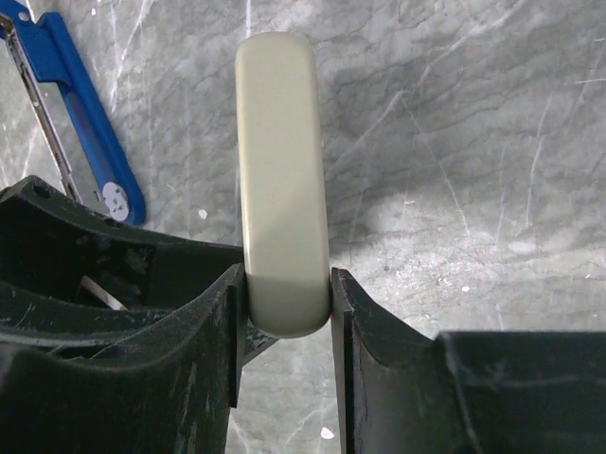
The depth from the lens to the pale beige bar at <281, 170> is 13.5 centimetres.
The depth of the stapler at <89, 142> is 27.8 centimetres.
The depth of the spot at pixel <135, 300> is 20.0 centimetres.
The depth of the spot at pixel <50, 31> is 27.5 centimetres.
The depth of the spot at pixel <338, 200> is 20.6 centimetres.
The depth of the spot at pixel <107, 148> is 28.1 centimetres.
